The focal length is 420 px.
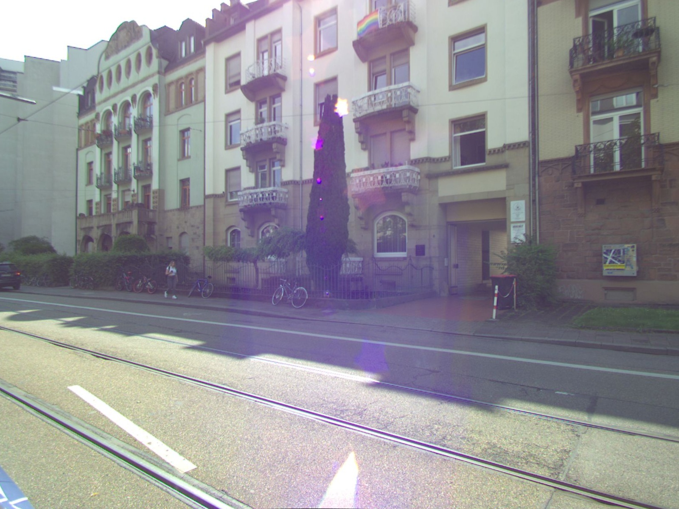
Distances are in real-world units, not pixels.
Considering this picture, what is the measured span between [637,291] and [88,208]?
41.3 metres

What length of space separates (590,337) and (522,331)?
51.9 inches

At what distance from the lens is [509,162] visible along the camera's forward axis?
16.4m

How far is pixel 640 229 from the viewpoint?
1425 centimetres

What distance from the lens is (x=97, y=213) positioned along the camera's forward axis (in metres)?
35.6

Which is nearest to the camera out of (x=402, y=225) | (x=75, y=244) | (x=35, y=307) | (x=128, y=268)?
(x=35, y=307)

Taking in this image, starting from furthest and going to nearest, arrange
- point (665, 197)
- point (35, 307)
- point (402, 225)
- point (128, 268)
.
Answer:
point (128, 268) → point (402, 225) → point (35, 307) → point (665, 197)

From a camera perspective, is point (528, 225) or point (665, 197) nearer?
point (665, 197)

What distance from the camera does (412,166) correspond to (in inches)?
725

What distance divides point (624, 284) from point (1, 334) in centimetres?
1762

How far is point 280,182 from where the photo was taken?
23146 millimetres

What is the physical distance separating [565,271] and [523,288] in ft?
10.5

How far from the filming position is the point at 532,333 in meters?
9.85

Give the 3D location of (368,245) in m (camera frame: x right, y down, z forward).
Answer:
(1.34, -0.42, 19.87)

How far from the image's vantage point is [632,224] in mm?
14375

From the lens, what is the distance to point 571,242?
15389 mm

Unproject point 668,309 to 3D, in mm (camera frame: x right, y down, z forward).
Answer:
(9589, 1559, 12852)

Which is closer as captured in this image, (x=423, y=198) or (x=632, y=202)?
(x=632, y=202)

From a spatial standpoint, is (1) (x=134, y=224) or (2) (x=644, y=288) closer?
(2) (x=644, y=288)

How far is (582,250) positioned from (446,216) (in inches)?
213

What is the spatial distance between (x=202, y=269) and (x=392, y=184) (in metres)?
15.4

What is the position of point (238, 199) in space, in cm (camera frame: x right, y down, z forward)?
(-647, -342, 2682)

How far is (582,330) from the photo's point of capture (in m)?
9.86
